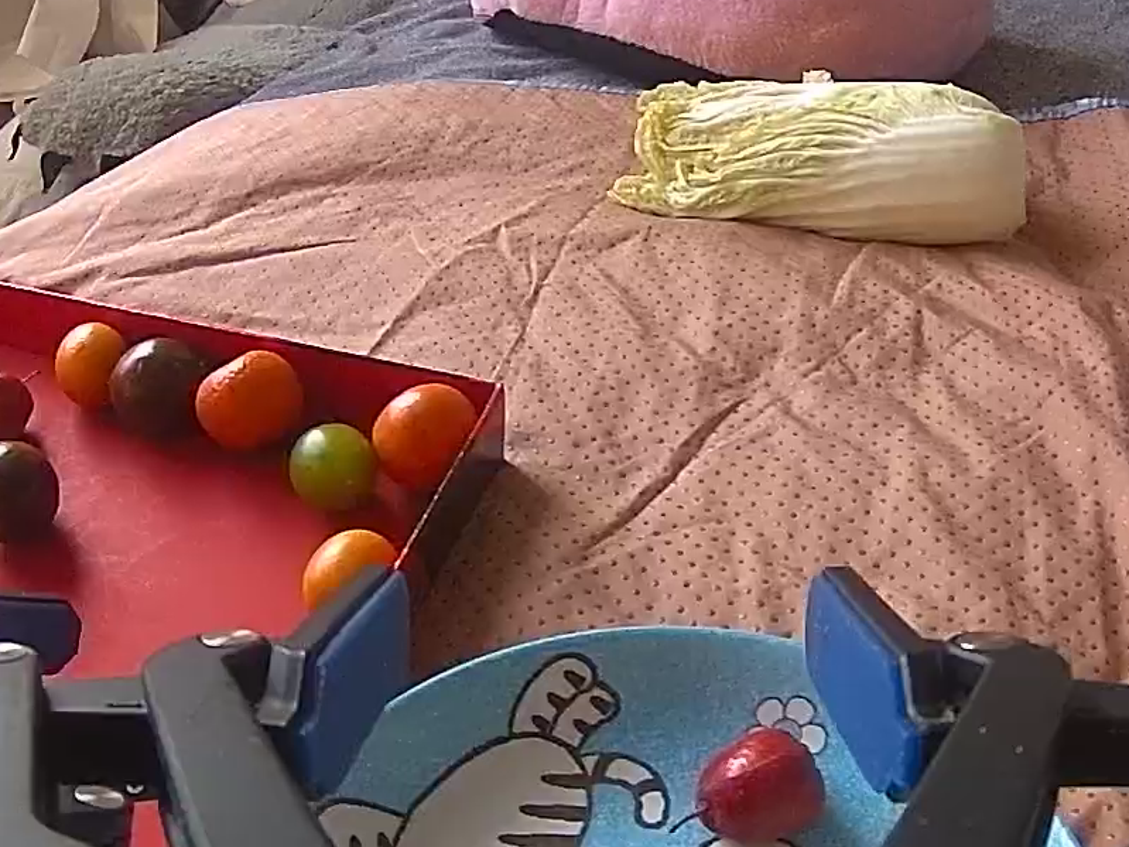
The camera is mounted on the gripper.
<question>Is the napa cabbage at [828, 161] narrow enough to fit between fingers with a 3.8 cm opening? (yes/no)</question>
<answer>no</answer>
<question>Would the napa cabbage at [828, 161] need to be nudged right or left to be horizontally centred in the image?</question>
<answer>left</answer>
